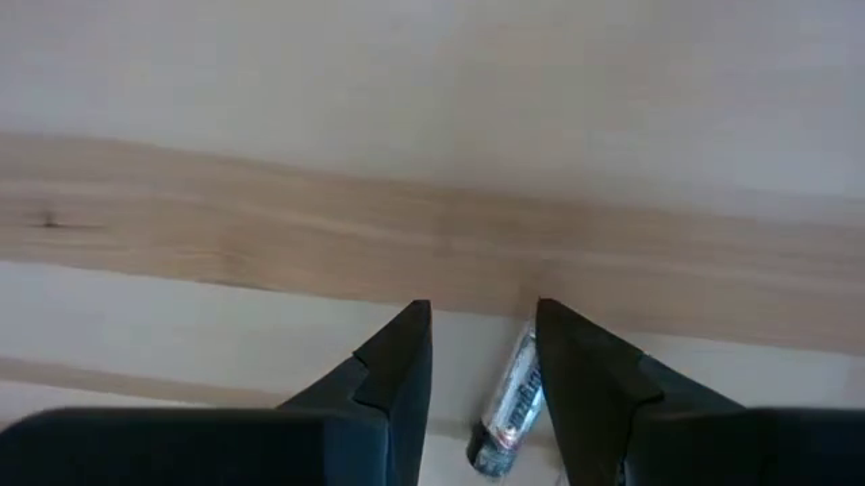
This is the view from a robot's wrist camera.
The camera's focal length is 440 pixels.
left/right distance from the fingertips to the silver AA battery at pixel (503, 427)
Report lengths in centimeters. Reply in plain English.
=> The lateral move that lines the hand up with the silver AA battery at pixel (503, 427) is 1.0 centimeters right.
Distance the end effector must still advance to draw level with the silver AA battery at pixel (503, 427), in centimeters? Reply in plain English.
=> Along where the gripper points, the separation between its tips and the silver AA battery at pixel (503, 427) is 1.1 centimeters.
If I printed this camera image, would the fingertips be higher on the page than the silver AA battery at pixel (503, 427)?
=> Yes.
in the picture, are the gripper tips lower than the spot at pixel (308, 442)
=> No.
